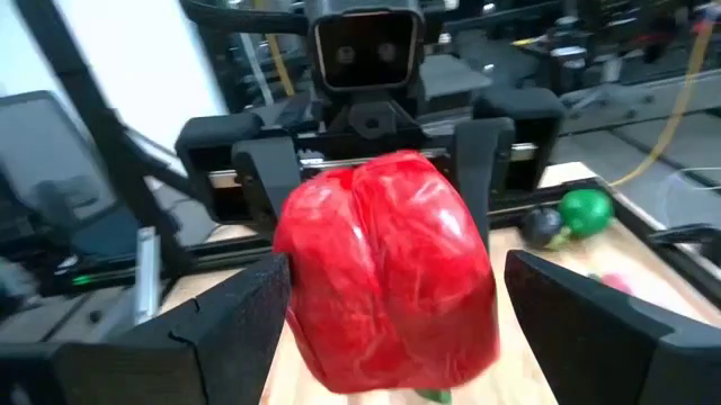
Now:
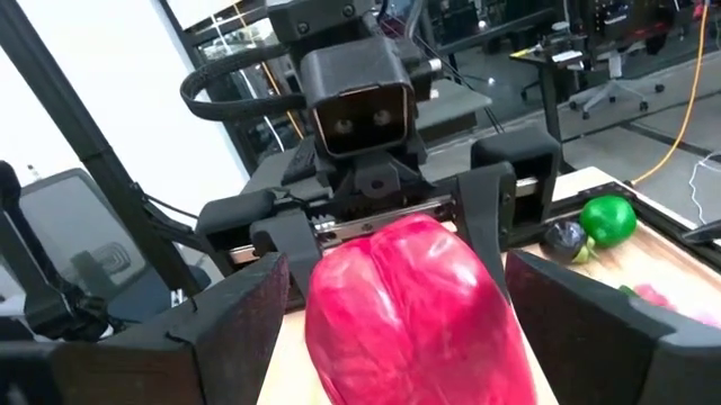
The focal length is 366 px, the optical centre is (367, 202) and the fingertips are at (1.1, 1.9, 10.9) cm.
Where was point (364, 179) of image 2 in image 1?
[359, 115]
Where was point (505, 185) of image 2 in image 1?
[503, 141]
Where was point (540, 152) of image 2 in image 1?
[545, 114]
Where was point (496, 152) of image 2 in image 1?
[500, 107]
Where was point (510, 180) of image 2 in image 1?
[509, 139]
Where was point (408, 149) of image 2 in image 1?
[408, 93]
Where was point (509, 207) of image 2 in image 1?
[503, 168]
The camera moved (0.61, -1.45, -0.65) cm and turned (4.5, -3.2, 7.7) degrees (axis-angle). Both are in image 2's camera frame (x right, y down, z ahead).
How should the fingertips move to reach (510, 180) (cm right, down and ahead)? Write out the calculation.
Same point in image 1: (509, 139)
Lens distortion: small
With the camera's turn undone = (509, 139) rotated by (-4.5, 3.2, -7.7) degrees = (523, 147)
Shift in y = 147 − 180 = -33 px
Pixels from centre = 147 − 202 = -55 px
Depth = (focal length × move down − pixels from centre × move ahead) ÷ shift = (366 × (-1.45) − (-55) × (-0.65)) ÷ (-33) = (-530.7 − 35.75) ÷ (-33) = -566.45 ÷ (-33) = 17.2 cm
Right of the camera = (x − centre x) × depth ÷ focal length = (510 − 367) × 17.2 ÷ 366 = 6.7 cm
Down from the camera = (y − centre y) × depth ÷ focal length = (180 − 202) × 17.2 ÷ 366 = -1.0 cm
From the fingertips = (right, down, depth) − fingertips = (6.7, -1.0, 17.2) − (1.1, 1.9, 10.9) = (5.6, -2.9, 6.3) cm
Would closing now pinch that exact spot? no
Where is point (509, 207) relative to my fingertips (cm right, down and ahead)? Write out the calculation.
Same point in image 1: (503, 168)
Lens distortion: small
With the camera's turn undone = (503, 168) rotated by (-4.5, 3.2, -7.7) degrees = (522, 177)
Shift in y = 177 − 207 = -30 px
Pixels from centre = 177 − 202 = -25 px
Depth = (focal length × move down − pixels from centre × move ahead) ÷ shift = (366 × (-1.45) − (-25) × (-0.65)) ÷ (-30) = (-530.7 − 16.25) ÷ (-30) = -546.95 ÷ (-30) = 18.2 cm
Right of the camera = (x − centre x) × depth ÷ focal length = (509 − 367) × 18.2 ÷ 366 = 7.1 cm
Down from the camera = (y − centre y) × depth ÷ focal length = (207 − 202) × 18.2 ÷ 366 = 0.2 cm
From the fingertips = (right, down, depth) − fingertips = (7.1, 0.2, 18.2) − (1.1, 1.9, 10.9) = (6.0, -1.7, 7.3) cm
Would closing now pinch that exact spot? no
